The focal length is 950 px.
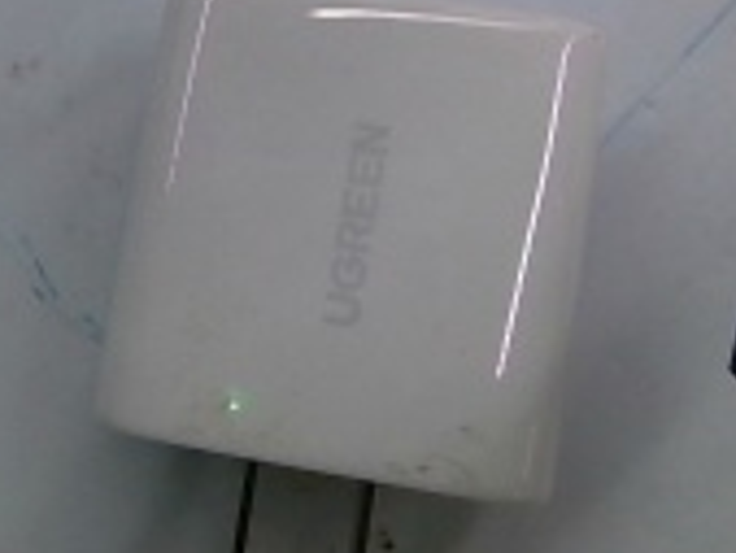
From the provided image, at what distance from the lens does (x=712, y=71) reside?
0.127 m

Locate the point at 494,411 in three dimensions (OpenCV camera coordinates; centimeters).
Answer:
(1.2, 1.3, 9.6)

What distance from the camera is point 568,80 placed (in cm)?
9.7

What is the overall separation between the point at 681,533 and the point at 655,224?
3.8 centimetres

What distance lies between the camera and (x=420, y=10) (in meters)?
0.097

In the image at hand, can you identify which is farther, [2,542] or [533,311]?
[2,542]

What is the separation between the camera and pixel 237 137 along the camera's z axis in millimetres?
94

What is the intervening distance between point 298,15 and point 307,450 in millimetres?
44

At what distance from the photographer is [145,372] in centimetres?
9.3

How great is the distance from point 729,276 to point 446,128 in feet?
0.164

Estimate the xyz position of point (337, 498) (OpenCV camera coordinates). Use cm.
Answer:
(-0.4, 2.7, 12.2)

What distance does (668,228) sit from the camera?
12.6cm

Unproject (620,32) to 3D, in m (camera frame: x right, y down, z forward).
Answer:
(0.032, -0.032, 0.126)

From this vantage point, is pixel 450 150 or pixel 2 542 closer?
pixel 450 150

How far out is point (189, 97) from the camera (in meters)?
0.094

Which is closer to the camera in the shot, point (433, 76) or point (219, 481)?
point (433, 76)

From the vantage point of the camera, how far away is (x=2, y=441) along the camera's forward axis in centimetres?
11.8

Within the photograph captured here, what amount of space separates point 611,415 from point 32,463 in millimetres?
73

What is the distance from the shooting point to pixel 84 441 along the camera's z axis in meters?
0.119

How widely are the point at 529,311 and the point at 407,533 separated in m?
0.040
